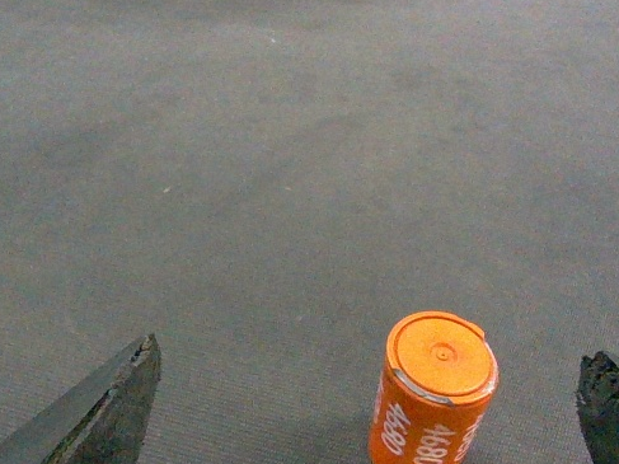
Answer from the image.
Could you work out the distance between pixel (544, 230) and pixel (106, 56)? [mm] I'd say 605 mm.
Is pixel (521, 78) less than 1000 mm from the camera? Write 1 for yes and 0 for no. 1
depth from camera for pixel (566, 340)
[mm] Maybe 312 mm.
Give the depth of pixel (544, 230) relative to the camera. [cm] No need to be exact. Pixel (544, 230) sits about 41 cm away.
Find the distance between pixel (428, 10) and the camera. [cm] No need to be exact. 92 cm, roughly.
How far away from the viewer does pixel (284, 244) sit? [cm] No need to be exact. It's about 38 cm away.
